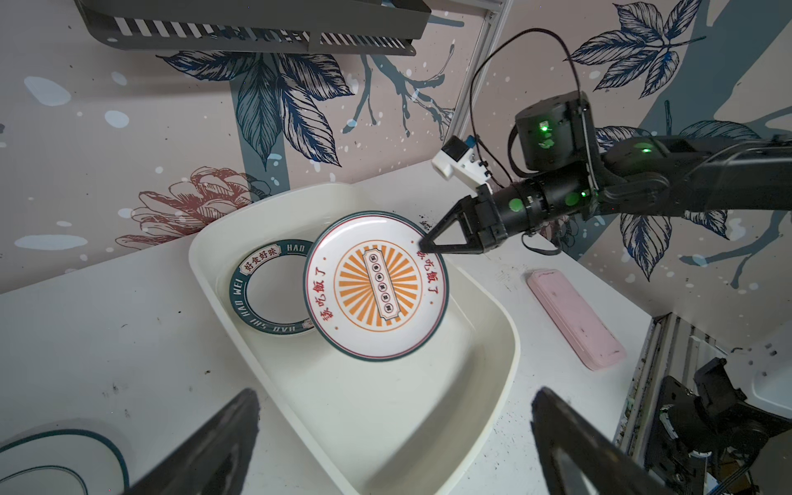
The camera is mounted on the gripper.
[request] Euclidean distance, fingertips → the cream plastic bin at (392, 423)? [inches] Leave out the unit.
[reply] 13.3
